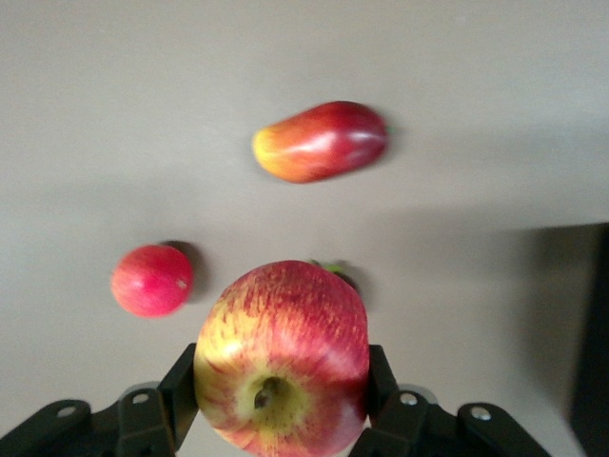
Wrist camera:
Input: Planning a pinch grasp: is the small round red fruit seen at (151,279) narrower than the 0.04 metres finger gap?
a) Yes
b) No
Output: b)
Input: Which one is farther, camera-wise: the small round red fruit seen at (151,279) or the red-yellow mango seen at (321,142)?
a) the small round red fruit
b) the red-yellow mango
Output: a)
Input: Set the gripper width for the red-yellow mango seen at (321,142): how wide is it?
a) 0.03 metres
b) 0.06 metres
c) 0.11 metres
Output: b)
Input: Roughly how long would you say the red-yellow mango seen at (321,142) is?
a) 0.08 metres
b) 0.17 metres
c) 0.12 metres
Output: c)
